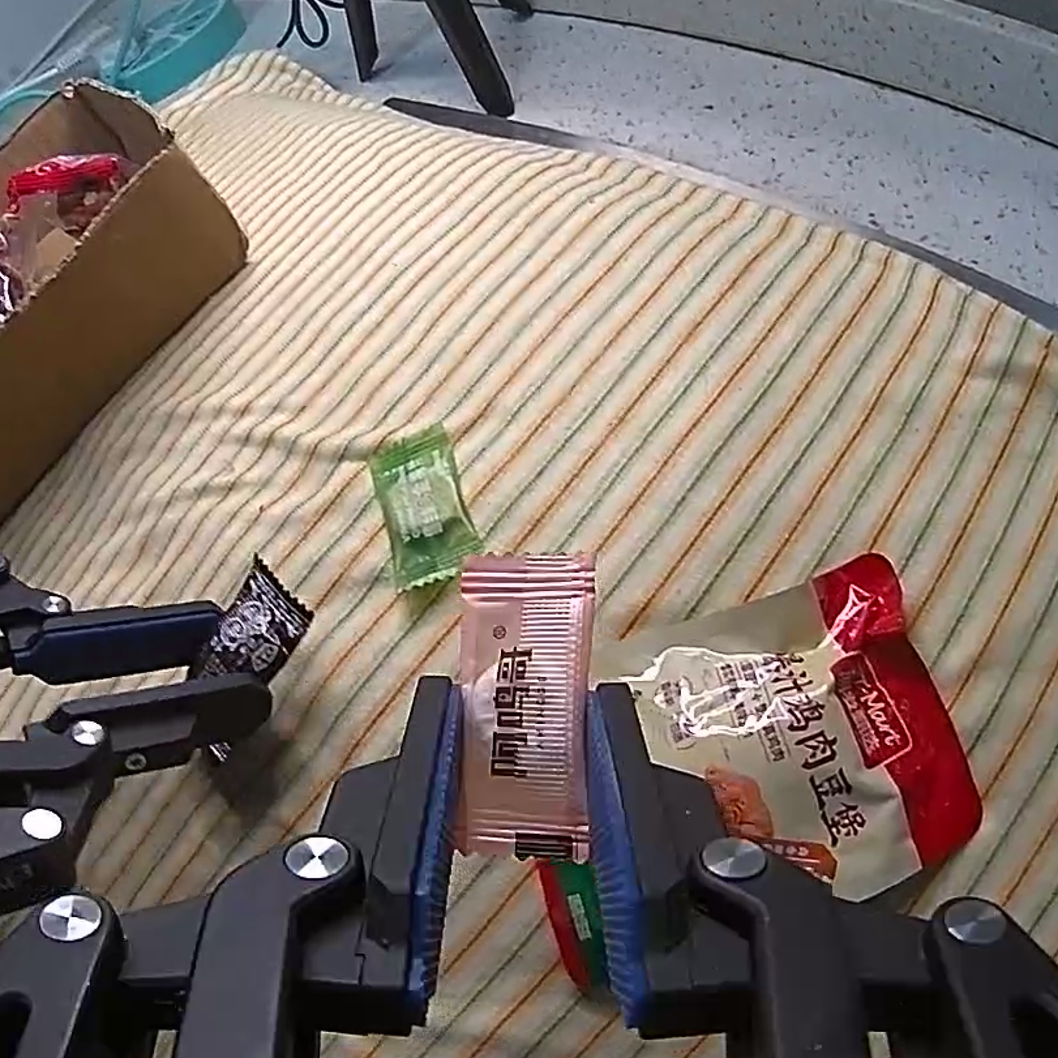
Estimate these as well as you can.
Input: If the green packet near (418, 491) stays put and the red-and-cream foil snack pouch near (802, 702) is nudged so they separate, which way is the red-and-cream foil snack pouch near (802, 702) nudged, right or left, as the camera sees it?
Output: Right.
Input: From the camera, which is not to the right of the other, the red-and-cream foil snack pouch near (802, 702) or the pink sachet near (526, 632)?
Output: The pink sachet.
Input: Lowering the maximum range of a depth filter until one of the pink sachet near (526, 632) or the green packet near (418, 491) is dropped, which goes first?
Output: The green packet.
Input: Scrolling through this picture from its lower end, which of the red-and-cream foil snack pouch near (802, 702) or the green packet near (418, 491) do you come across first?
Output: The red-and-cream foil snack pouch.
